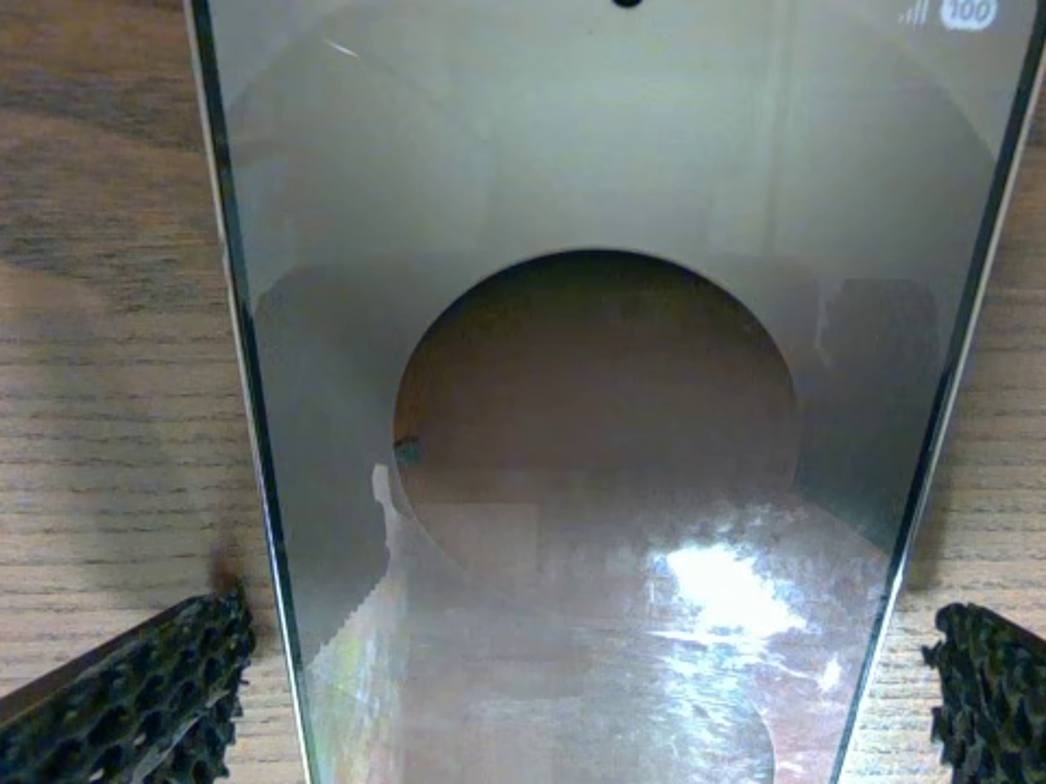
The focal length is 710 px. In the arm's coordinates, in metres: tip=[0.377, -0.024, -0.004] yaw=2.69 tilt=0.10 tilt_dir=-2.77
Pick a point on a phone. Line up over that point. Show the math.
Phone: at (624, 436)
Going straight down, the gripper lands at: (598, 626)
Gap right in the picture ~ 0.003 m
Gap up in the picture ~ 0.029 m
Picture right, in the arm's axes = (cos(yaw), sin(yaw)) = (cos(2.69), sin(2.69)) = (-0.900, 0.436)
Picture up, in the arm's axes = (-sin(yaw), cos(yaw)) = (-0.436, -0.900)
Move = gap right * picture right + gap up * picture up = 0.003 * (-0.900, 0.436) + 0.029 * (-0.436, -0.900) = (-0.015, -0.025) m
New position = tip + move = (0.377, -0.024) + (-0.015, -0.025) = (0.362, -0.049) m
Length of the move = sqrt((-0.015)**2 + (-0.025)**2) = 0.029 m
Lined up before moving (within 0.02 m)? 0.029 >= 0.02, so no
